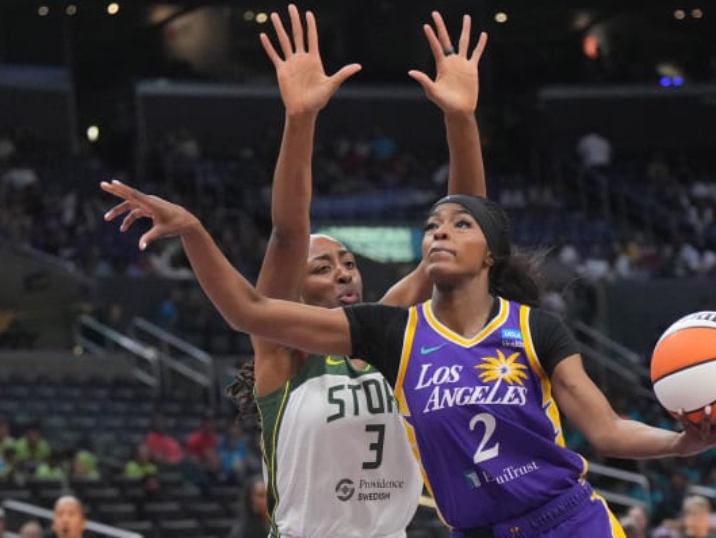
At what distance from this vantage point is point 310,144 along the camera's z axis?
18.1 ft

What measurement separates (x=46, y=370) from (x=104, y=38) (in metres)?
13.9

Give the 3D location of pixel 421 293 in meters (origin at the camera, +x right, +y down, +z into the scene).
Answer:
(0.24, 0.09, 6.24)

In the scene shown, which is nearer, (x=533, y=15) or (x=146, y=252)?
(x=146, y=252)

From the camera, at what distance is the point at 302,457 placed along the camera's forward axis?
233 inches

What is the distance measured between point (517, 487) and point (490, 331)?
49 cm

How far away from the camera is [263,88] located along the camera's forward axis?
33742 millimetres

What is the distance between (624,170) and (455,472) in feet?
91.0

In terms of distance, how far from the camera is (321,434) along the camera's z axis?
19.3ft

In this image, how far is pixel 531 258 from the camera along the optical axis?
18.4 feet

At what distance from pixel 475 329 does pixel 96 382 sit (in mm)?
15729

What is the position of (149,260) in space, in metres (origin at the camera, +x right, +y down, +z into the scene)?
(-3.10, -0.12, 24.70)

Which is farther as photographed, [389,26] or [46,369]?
[389,26]

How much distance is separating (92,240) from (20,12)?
928cm

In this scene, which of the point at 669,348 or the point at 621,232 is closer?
the point at 669,348

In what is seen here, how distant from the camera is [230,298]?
503cm

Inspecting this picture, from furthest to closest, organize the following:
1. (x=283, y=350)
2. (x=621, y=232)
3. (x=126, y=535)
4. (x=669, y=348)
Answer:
(x=621, y=232) > (x=126, y=535) > (x=283, y=350) > (x=669, y=348)

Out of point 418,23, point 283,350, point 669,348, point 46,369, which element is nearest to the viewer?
point 669,348

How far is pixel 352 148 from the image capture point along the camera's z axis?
3123 centimetres

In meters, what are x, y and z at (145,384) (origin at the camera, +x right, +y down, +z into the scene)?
(-2.73, 1.48, 21.30)

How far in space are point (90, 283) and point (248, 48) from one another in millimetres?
12846

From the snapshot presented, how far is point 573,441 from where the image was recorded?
63.9ft

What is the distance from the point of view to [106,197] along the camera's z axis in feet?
87.4
